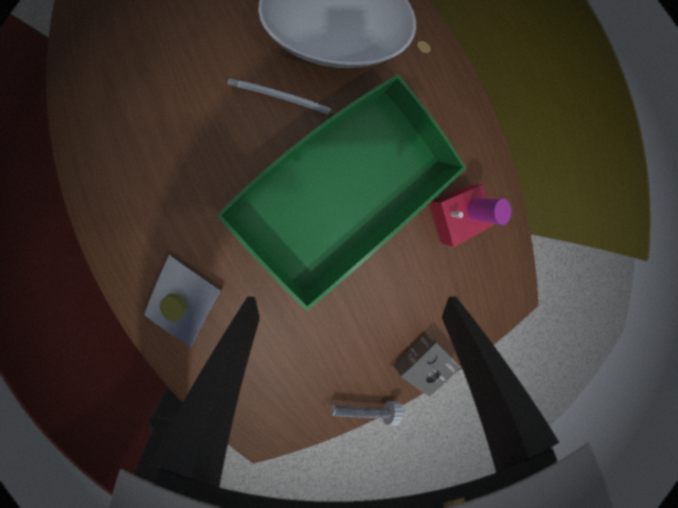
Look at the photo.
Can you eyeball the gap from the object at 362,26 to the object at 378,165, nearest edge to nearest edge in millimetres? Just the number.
18
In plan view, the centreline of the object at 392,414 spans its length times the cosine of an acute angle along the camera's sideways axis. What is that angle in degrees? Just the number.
18
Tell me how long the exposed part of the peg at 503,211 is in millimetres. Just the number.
46
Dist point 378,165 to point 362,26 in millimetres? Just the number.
184
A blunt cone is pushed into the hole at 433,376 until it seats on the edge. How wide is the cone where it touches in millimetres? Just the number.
23
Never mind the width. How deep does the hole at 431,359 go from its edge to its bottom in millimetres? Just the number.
3
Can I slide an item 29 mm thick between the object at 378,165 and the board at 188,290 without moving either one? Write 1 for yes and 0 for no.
1
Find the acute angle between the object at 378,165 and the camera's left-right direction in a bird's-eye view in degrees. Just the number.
40
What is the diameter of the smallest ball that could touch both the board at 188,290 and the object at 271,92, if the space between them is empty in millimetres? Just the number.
191
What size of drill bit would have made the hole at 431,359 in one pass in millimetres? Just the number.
17
